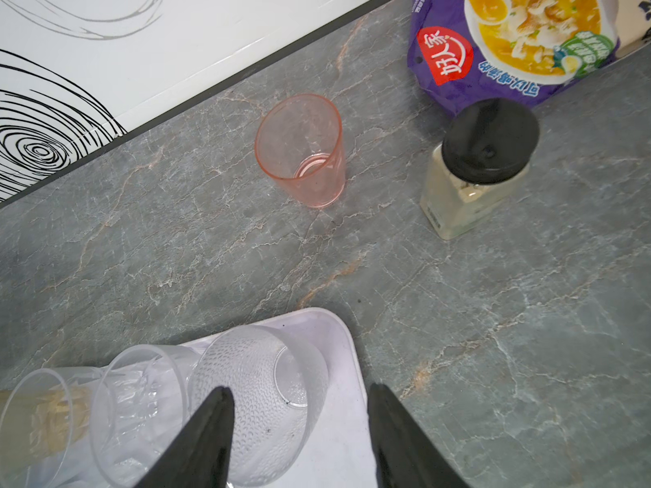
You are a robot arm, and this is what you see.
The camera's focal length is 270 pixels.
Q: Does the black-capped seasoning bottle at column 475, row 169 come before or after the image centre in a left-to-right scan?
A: after
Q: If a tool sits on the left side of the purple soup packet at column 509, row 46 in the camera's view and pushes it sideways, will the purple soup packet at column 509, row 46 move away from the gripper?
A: yes
